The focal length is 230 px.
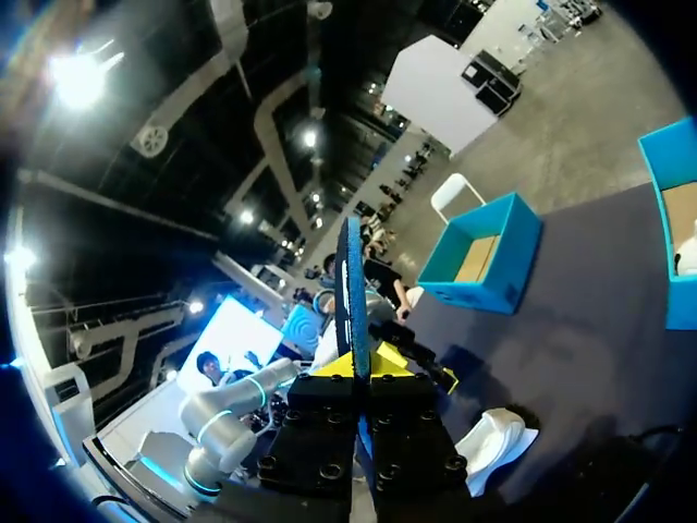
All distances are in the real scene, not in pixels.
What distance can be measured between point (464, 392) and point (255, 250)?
7553mm

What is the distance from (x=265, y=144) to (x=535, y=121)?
6395 millimetres

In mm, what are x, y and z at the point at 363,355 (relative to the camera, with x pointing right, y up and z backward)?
(0, -38, -94)

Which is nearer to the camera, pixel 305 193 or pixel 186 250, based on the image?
pixel 186 250

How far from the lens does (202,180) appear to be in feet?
14.385

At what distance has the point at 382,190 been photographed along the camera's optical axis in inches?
283.54

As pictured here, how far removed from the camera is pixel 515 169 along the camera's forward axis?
228.1 cm

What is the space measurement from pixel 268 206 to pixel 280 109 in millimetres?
3154

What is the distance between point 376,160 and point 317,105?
2760mm

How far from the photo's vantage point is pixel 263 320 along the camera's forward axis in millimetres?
1840

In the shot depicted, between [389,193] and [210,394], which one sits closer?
[210,394]

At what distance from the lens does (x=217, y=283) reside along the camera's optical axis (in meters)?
5.920

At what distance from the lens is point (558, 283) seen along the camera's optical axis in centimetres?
38.2

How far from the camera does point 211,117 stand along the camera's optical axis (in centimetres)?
342.7

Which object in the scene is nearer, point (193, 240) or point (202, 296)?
point (193, 240)

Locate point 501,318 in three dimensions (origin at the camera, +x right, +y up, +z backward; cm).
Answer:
(35.8, -13.2, -50.9)

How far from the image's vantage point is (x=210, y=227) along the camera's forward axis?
5489 mm

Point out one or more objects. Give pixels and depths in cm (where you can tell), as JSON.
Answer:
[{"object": "shoe", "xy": [497, 441], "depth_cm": 23.4}, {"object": "insole", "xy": [351, 284]}]
